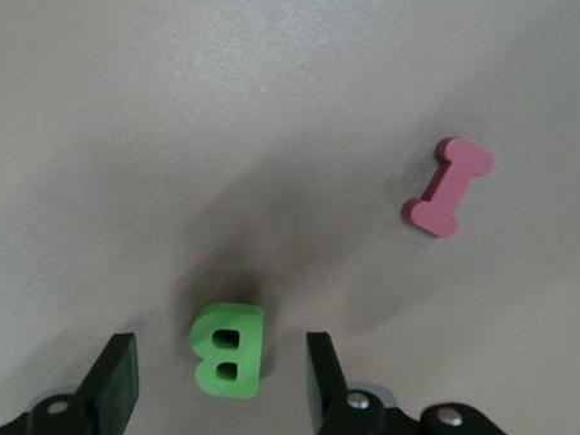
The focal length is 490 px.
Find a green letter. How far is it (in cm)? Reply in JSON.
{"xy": [227, 331], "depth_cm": 17.4}
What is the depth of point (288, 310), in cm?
17.3
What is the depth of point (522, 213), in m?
0.169
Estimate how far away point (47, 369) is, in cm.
17.5
